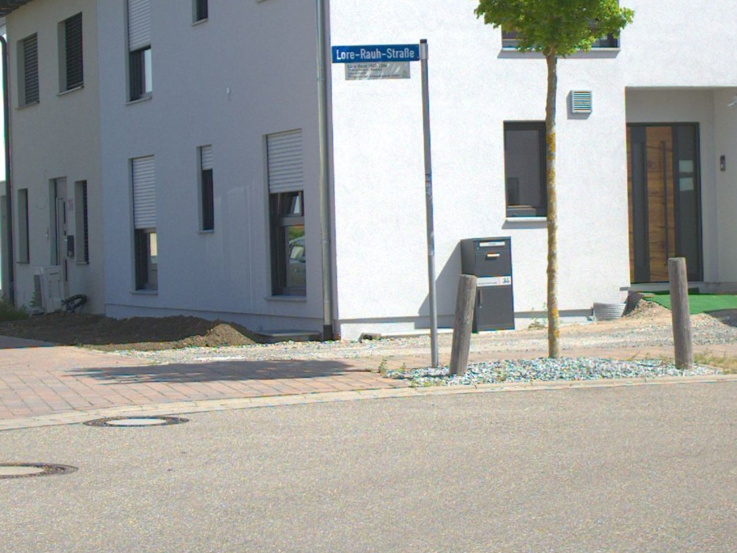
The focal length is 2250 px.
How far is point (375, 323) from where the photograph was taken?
27.0 meters

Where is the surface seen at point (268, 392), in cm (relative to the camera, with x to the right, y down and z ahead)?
(-82, 95, 1852)

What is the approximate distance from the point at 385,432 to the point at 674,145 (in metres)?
14.5

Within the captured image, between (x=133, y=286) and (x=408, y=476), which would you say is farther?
(x=133, y=286)

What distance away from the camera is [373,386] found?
62.2 ft

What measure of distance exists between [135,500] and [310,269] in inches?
688

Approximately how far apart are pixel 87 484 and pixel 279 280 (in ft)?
55.6

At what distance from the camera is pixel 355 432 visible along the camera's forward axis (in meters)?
15.7

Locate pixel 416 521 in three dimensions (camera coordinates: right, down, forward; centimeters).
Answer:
(24, 121, 1125)

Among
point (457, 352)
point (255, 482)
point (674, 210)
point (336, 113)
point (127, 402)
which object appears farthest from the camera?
point (674, 210)

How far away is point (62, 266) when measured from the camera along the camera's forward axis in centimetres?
4270

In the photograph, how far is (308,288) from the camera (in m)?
29.3

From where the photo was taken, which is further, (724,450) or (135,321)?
(135,321)

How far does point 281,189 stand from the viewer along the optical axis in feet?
96.9

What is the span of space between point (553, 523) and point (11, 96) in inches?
1641

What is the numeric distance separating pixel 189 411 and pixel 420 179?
1022 cm

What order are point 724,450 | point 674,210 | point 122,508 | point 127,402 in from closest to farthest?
point 122,508
point 724,450
point 127,402
point 674,210

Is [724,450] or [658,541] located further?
[724,450]

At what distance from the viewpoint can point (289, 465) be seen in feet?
45.4

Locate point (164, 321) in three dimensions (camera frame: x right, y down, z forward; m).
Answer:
(-2.84, 0.62, 31.30)

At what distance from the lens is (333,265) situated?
2770 cm

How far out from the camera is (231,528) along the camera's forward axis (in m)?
11.0

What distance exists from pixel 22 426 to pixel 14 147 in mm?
35823
